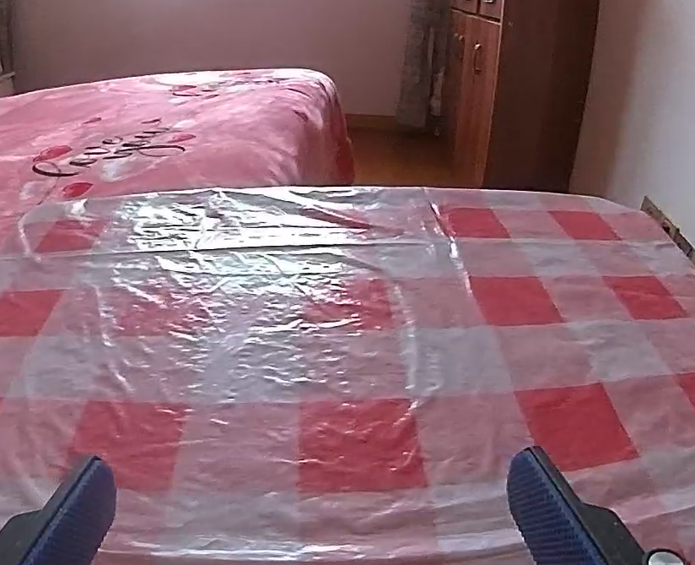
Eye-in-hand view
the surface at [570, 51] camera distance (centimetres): 137
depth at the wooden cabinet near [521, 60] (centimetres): 140
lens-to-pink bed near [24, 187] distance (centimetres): 74
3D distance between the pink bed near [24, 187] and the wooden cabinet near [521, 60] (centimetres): 135
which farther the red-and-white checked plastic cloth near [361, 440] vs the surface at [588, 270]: surface at [588, 270]
